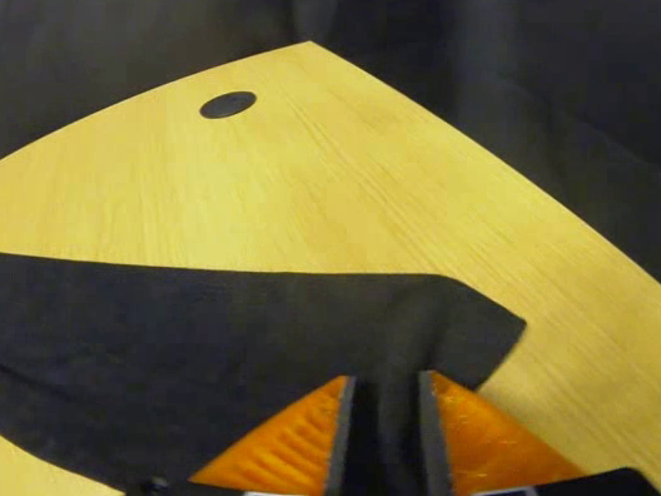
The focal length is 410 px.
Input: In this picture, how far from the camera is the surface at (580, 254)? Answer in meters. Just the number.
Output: 0.197
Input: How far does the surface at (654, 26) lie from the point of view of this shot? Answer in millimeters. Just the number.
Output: 353
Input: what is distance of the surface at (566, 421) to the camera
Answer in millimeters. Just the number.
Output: 134
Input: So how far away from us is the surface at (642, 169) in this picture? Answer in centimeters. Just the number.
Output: 49.6
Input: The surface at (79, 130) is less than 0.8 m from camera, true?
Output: yes
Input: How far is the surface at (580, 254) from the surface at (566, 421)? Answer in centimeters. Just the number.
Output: 10.8
